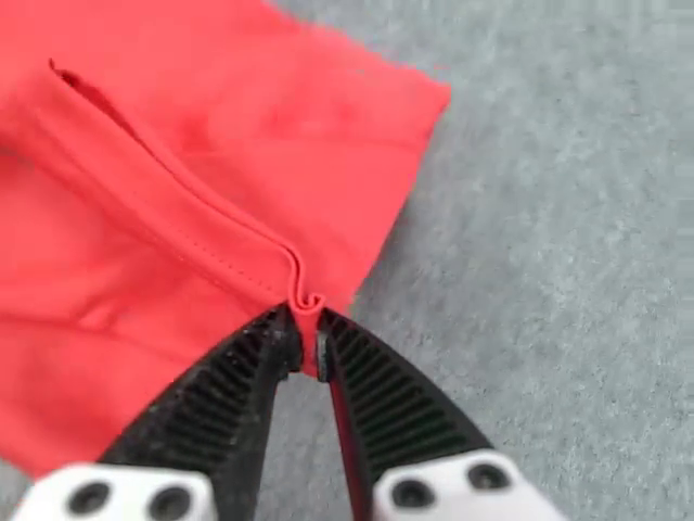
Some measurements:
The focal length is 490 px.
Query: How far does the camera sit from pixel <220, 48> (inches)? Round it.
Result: 8 in.
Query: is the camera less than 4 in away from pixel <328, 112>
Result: No.
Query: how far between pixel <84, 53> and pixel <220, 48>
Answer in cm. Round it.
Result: 5 cm.
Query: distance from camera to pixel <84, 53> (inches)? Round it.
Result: 8 in.
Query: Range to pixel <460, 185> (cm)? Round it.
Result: 26 cm.
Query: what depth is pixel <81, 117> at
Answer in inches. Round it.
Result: 7 in.
